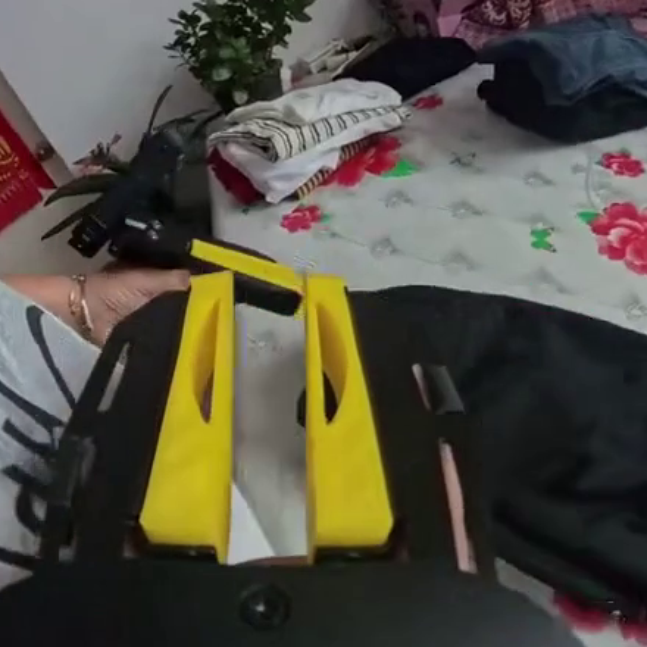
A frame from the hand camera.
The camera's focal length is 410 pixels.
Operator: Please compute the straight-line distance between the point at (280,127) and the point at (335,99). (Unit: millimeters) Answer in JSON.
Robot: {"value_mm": 136}
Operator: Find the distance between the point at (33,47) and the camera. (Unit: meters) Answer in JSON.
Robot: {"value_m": 1.043}
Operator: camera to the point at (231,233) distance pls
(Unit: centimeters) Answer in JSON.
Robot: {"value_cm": 85.6}
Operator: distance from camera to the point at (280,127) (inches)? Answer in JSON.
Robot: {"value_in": 29.5}
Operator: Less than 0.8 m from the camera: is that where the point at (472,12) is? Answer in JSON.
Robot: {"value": false}
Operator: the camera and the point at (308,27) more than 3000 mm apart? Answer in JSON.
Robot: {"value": false}
